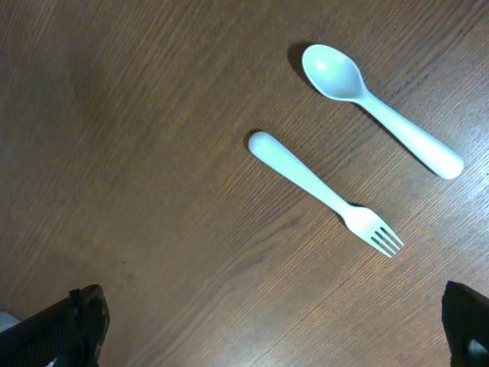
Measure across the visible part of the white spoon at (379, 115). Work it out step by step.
True span ≈ 15.7 cm
Endpoints: (307, 50), (450, 178)
Span in the image = √((450 - 307)² + (178 - 50)²) = 192 px
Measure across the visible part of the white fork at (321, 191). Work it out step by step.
True span ≈ 16.7 cm
Endpoints: (250, 138), (399, 249)
Span in the image = √((399 - 250)² + (249 - 138)²) = 186 px
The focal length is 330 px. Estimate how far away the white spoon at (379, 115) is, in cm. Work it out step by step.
Depth = focal length · true span / span in the image = 330 · 15.7 / 192 = 27.0 cm
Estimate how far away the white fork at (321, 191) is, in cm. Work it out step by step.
Depth = focal length · true span / span in the image = 330 · 16.7 / 186 = 29.6 cm
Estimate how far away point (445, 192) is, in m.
0.283
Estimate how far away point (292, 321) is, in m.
0.333
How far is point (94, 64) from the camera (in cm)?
28.3
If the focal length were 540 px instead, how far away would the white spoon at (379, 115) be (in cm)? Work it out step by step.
Depth = focal length · true span / span in the image = 540 · 15.7 / 192 = 44.2 cm
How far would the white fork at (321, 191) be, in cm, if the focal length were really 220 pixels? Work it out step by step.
Depth = focal length · true span / span in the image = 220 · 16.7 / 186 = 19.8 cm
